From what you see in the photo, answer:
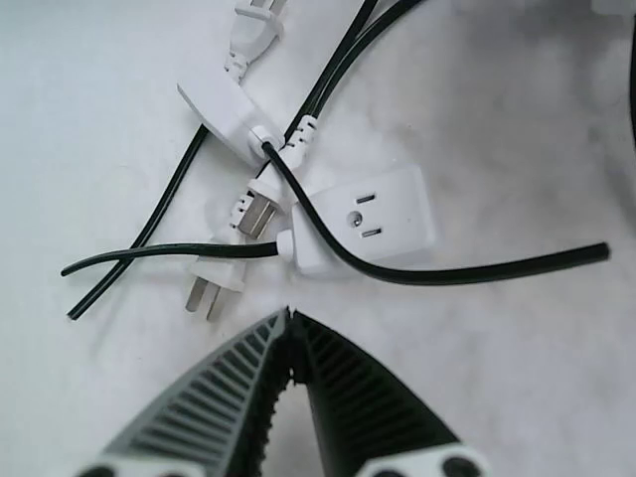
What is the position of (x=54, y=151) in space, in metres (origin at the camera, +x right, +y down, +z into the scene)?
(-0.156, -0.052, 0.265)

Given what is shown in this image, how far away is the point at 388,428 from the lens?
0.087 metres

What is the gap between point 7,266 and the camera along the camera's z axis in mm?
254

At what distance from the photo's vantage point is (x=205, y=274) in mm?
180

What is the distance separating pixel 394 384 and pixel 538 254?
0.073 metres

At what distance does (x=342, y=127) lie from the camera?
0.186 metres

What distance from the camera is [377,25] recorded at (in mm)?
187

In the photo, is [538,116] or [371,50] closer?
[538,116]

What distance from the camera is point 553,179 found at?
0.479 feet

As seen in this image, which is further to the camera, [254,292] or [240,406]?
[254,292]

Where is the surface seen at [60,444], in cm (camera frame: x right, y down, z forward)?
(-11.6, 9.2, 20.1)

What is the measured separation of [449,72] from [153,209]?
0.146 m

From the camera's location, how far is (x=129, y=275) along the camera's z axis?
8.34 inches

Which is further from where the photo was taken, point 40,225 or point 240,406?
point 40,225

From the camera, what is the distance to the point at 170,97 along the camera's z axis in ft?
0.768

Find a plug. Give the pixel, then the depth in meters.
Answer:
(221, 275), 0.176 meters

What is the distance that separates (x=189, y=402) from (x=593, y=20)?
0.574ft

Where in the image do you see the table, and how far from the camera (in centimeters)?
[100,119], 25.4 centimeters

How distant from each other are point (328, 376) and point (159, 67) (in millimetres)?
208
